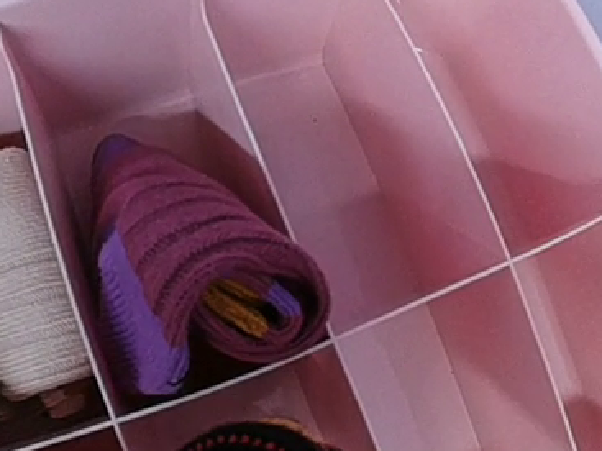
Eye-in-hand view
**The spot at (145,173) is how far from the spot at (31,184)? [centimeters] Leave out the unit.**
4

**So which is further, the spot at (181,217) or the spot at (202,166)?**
spot at (202,166)

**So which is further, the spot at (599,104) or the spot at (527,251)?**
spot at (527,251)

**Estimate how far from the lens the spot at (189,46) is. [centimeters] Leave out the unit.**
18

